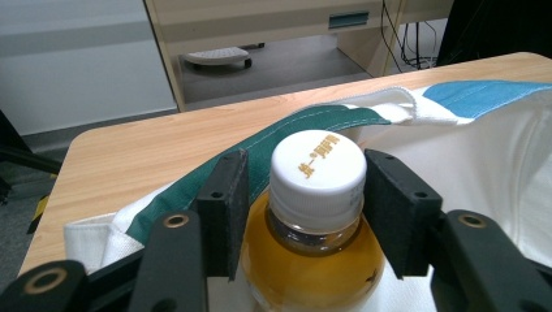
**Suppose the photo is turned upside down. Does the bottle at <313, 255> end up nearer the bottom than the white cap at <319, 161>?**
no

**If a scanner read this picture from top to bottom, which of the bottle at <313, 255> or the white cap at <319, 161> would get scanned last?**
the bottle

